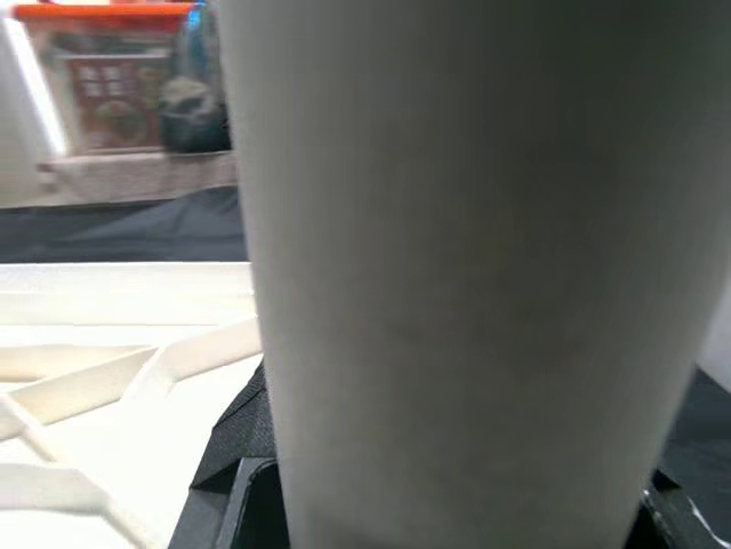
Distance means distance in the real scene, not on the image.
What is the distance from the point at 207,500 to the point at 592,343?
5.3cm

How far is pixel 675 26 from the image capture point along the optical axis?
0.139 ft

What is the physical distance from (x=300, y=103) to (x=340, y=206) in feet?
0.038

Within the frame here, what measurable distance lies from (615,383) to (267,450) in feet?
0.155

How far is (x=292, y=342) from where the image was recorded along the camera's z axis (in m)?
0.060

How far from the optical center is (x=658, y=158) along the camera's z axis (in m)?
0.046

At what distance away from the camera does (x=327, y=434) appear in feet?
0.202

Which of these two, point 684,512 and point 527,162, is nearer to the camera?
point 527,162

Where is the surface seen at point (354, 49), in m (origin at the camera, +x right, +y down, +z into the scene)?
(-0.001, -0.022, 0.045)

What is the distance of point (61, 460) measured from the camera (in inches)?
9.28

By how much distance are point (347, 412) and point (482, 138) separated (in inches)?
1.44

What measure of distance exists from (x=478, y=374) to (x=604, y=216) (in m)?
0.022

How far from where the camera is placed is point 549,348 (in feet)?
0.168

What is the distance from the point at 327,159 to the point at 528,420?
0.039m

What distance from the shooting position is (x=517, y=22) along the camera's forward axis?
0.141 ft

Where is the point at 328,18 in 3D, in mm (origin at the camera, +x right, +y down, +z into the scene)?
(-4, -25, 45)

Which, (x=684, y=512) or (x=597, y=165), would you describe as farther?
(x=684, y=512)

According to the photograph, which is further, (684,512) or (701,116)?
(684,512)

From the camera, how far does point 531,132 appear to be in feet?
0.147

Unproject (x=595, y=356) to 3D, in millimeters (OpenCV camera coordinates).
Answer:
(26, 10, 52)

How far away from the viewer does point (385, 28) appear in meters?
0.045
